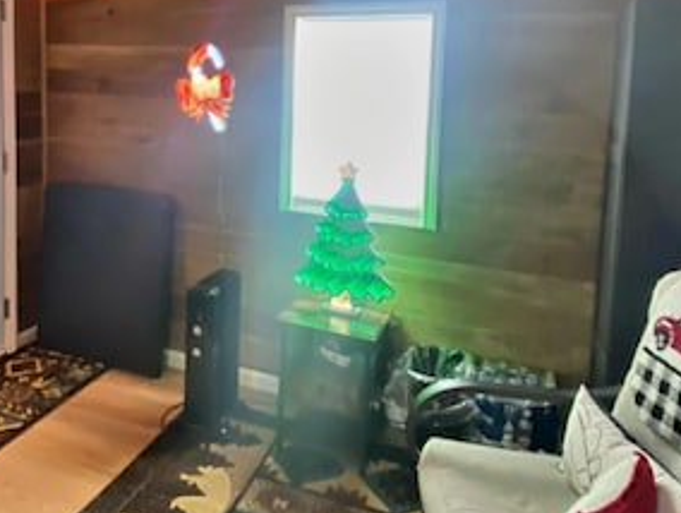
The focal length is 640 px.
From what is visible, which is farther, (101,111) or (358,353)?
(101,111)

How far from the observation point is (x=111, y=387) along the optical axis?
311cm

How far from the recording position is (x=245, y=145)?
9.70ft

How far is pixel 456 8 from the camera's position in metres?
2.56

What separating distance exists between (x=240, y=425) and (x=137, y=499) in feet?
2.21

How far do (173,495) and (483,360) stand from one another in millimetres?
1336

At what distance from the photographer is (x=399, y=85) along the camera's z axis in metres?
2.73

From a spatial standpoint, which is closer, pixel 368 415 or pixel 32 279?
pixel 368 415

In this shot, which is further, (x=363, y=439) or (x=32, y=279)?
(x=32, y=279)

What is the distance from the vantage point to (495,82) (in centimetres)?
261

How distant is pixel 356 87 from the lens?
278 centimetres

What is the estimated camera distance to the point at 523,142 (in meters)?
2.65

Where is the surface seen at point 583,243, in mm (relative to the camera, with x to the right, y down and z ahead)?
(907, -84, 2687)

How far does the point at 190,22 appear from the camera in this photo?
2853 mm

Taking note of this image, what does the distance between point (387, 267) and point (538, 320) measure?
2.03 feet

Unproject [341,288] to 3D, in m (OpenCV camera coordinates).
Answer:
(-0.02, 0.11, 2.65)

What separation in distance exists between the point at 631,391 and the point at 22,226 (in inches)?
112

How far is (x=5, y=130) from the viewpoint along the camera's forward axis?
9.82 ft

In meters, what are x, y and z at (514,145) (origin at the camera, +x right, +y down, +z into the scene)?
(0.67, -0.47, 2.66)

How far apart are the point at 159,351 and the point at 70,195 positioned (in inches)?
36.9

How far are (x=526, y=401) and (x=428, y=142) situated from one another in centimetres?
107
